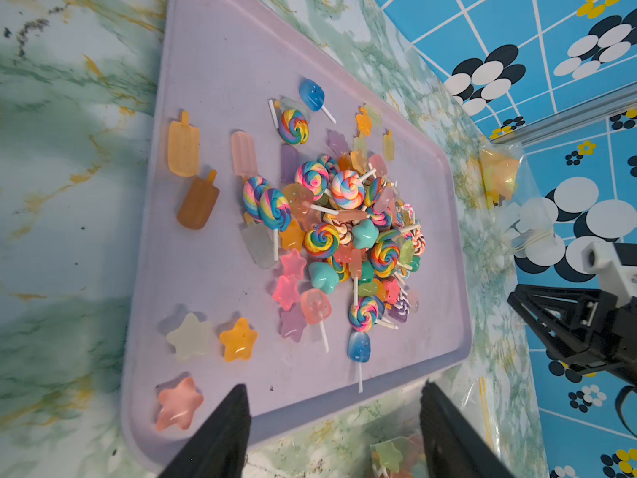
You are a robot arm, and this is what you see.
distance, fingertips to the lilac tray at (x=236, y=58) = 8.2 inches.
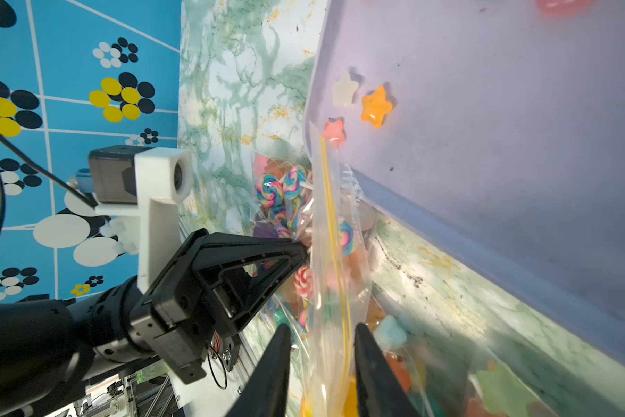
distance, fingertips to the lilac tray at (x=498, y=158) = 4.4 inches.
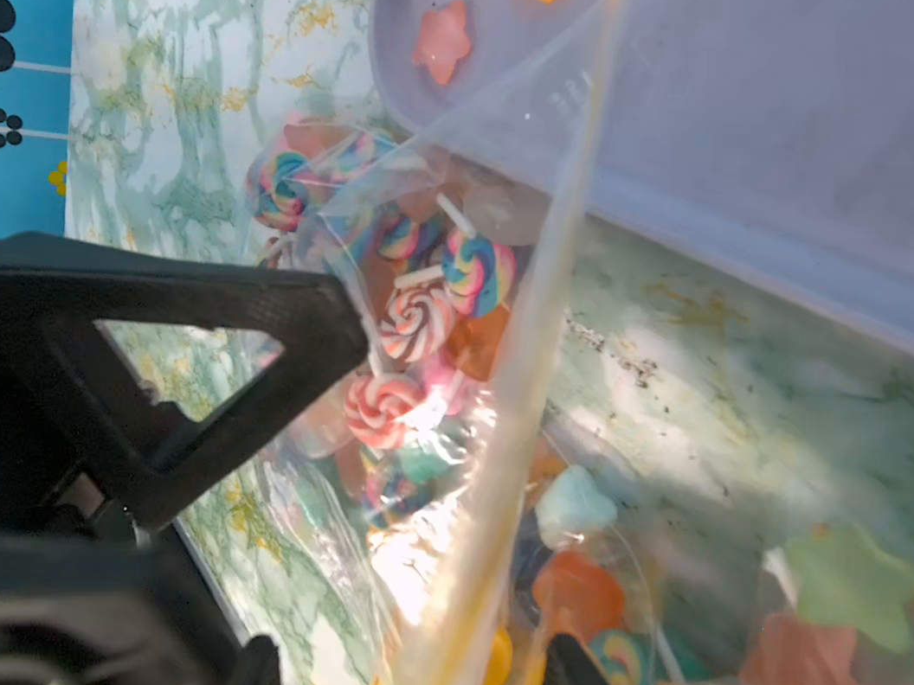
distance, fingertips to the lilac plastic tray at (x=902, y=123) = 5.0 inches.
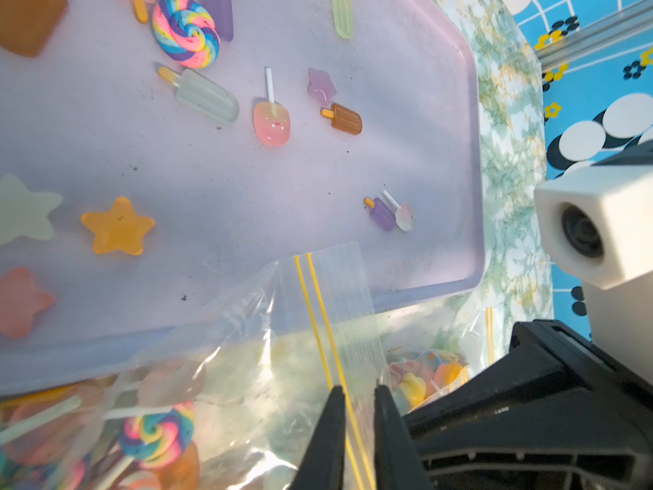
distance, fingertips to the tray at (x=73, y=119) = 5.7 inches.
